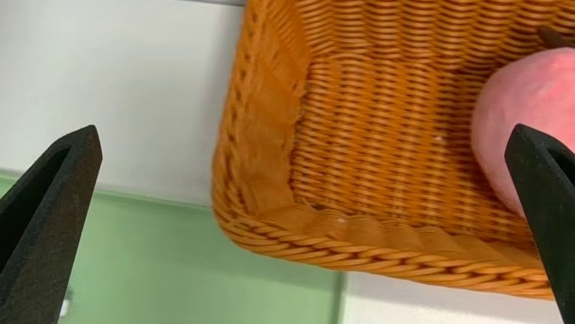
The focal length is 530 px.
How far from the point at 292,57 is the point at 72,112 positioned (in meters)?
0.172

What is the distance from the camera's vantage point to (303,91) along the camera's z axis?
0.387m

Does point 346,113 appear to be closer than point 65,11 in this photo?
Yes

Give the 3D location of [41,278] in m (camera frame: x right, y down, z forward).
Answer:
(-0.040, 0.019, 0.084)

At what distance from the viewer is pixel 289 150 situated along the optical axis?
36.8 centimetres

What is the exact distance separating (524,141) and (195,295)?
28.2cm

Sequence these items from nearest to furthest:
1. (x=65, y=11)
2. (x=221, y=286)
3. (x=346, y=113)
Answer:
(x=221, y=286), (x=346, y=113), (x=65, y=11)

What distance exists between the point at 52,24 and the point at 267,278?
0.870 ft

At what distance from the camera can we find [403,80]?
39.2cm

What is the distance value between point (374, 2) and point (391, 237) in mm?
155

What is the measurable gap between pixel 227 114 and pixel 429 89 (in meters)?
0.163

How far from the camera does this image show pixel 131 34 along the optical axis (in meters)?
0.415

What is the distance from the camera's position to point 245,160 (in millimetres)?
305

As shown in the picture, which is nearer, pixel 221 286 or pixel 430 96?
pixel 221 286

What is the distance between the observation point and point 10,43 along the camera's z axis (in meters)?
0.414

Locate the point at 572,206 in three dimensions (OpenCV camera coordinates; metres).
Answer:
(0.049, 0.008, 0.095)

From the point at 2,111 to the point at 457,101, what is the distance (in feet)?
1.112

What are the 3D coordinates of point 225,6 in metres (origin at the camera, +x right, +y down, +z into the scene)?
(-0.050, -0.123, 0.421)

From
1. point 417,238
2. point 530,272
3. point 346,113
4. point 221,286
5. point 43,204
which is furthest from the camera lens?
point 346,113

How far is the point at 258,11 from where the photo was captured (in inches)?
12.56

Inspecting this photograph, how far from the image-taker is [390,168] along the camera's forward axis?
0.369 metres

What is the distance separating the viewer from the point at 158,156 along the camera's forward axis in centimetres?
38.5

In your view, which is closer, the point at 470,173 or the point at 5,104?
the point at 470,173
